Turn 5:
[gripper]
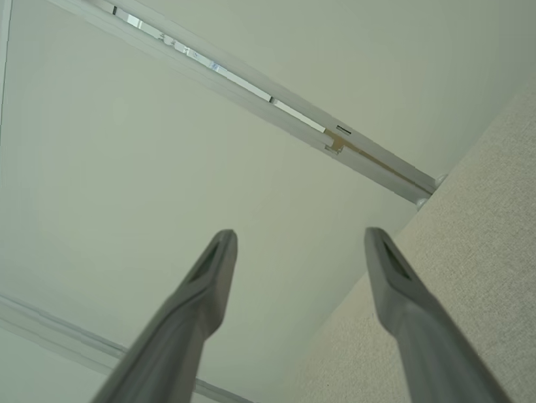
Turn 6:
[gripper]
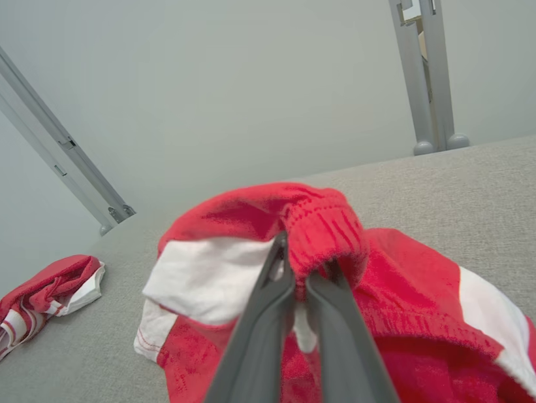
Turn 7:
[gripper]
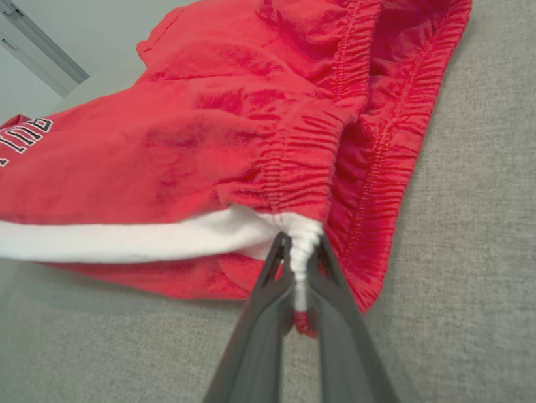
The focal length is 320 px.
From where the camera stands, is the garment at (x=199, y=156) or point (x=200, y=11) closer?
The garment at (x=199, y=156), I think.
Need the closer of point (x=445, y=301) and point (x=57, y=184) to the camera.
The nearer one is point (x=445, y=301).
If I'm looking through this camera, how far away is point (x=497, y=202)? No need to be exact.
4 in or so.
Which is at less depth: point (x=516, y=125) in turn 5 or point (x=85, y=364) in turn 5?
Closer: point (x=516, y=125) in turn 5
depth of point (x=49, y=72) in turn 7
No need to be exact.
37 in from the camera.
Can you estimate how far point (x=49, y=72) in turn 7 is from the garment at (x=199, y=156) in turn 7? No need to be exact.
roughly 42 in
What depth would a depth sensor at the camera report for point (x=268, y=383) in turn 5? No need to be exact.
Approximately 44 in.
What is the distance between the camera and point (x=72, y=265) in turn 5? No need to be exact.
It's roughly 41 in from the lens.
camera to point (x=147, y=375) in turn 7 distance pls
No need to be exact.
Depth: 6 in.
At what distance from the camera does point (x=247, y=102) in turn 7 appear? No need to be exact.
Looks like 6 in.
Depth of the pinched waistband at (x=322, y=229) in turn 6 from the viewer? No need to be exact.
3 in, roughly.
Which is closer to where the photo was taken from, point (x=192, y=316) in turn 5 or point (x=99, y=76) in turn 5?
point (x=192, y=316) in turn 5
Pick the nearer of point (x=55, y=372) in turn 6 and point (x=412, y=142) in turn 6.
That would be point (x=55, y=372) in turn 6.
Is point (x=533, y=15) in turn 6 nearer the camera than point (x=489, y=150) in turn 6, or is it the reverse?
Point (x=489, y=150) in turn 6 sits closer.
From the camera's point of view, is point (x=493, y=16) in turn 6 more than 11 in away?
yes
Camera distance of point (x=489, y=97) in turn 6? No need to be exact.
The depth is 22 in.
